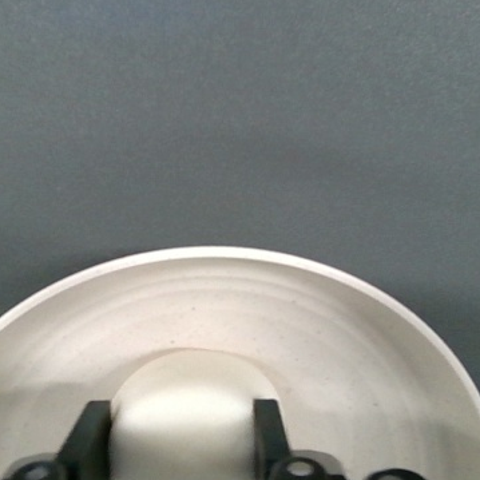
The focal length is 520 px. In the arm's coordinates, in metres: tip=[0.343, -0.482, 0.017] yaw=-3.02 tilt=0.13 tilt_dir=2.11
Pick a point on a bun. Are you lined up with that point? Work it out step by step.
Bun: pixel (181, 416)
Spot straight below the gripper: (184, 450)
Error right in the picture ≈ 0.000 m
Error up in the picture ≈ 0.020 m
Picture right, in the arm's axes = (cos(yaw), sin(yaw)) = (cos(-3.02), sin(-3.02)) = (-0.993, -0.121)
Picture up, in the arm's axes = (-sin(yaw), cos(yaw)) = (0.121, -0.993)
Move = error right · picture right + error up · picture up = 0.000 · (-0.993, -0.121) + 0.020 · (0.121, -0.993) = (0.002, -0.020) m
New position = tip + move = (0.343, -0.482) + (0.002, -0.020) = (0.345, -0.502) m
Distance to move = √(0.002² + (-0.020)²) = 0.02010 m
Lined up (within 0.02 m)? 0.02010 ≥ 0.02, so no
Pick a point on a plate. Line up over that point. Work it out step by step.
Plate: pixel (373, 342)
Spot straight below the gripper: (184, 450)
Error right in the picture ≈ 0.064 m
Error up in the picture ≈ 0.029 m
Picture right, in the arm's axes = (cos(yaw), sin(yaw)) = (cos(-3.02), sin(-3.02)) = (-0.993, -0.121)
Picture up, in the arm's axes = (-sin(yaw), cos(yaw)) = (0.121, -0.993)
Move = error right · picture right + error up · picture up = 0.064 · (-0.993, -0.121) + 0.029 · (0.121, -0.993) = (-0.060, -0.037) m
New position = tip + move = (0.343, -0.482) + (-0.060, -0.037) = (0.283, -0.519) m
Distance to move = √((-0.060)² + (-0.037)²) = 0.070 m
Lined up before moving (within 0.02 m)? 0.070 ≥ 0.02, so no
